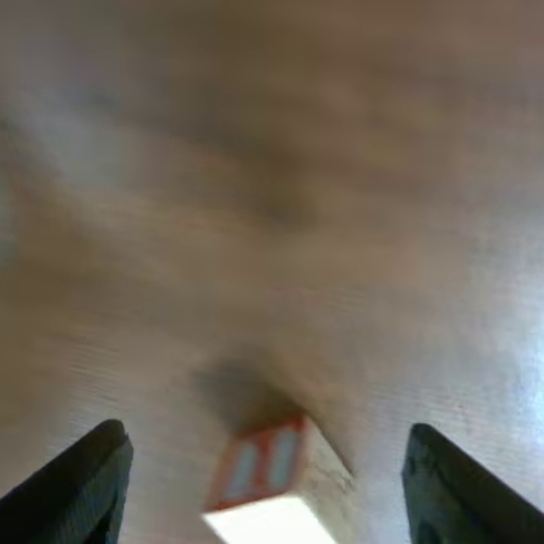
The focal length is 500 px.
Input: Figure out the distance from the fingertips to the orange-red-marked block. Report lengths in cm.
Output: roughly 4.8 centimetres
